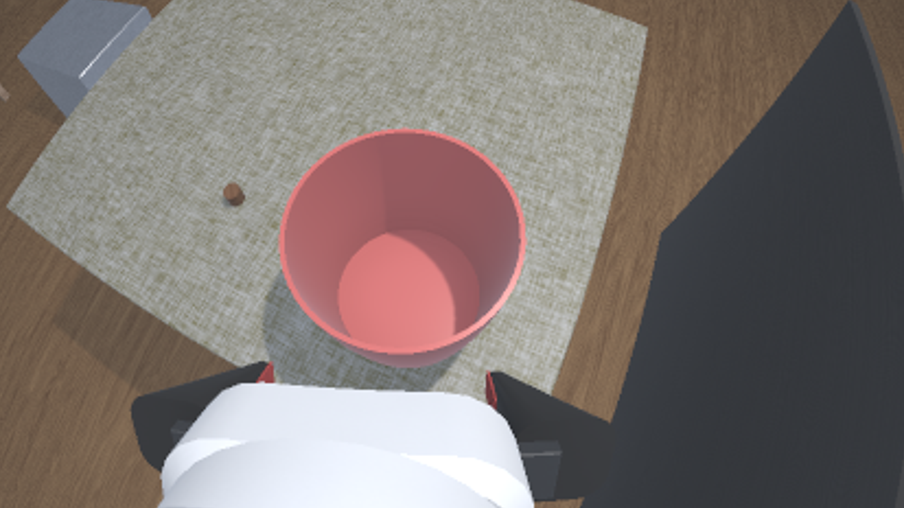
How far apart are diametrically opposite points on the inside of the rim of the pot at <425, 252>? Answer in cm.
20.4
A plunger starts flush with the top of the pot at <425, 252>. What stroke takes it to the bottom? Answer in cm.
17.8
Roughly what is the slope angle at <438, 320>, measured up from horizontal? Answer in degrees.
0
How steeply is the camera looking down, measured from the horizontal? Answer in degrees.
67
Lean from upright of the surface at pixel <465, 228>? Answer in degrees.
7
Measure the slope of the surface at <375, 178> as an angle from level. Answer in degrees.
85
